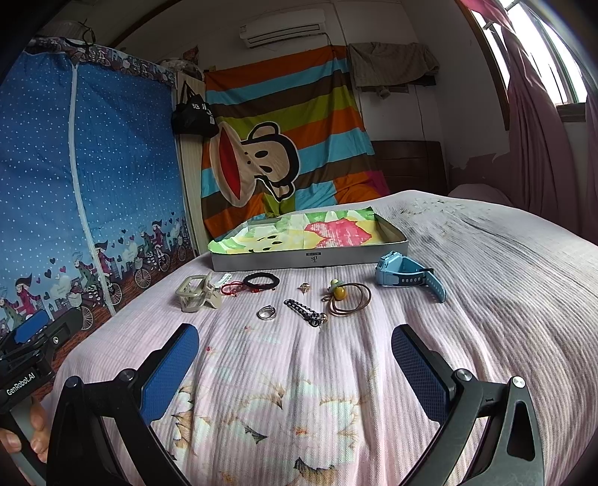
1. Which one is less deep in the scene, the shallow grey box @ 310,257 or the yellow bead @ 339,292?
yellow bead
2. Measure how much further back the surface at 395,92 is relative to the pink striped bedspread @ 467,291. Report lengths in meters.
1.203
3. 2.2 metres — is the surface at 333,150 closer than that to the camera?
yes
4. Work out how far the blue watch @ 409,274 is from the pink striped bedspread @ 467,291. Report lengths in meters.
0.084
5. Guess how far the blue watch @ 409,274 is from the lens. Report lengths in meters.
0.277
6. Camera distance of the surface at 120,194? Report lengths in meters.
0.771
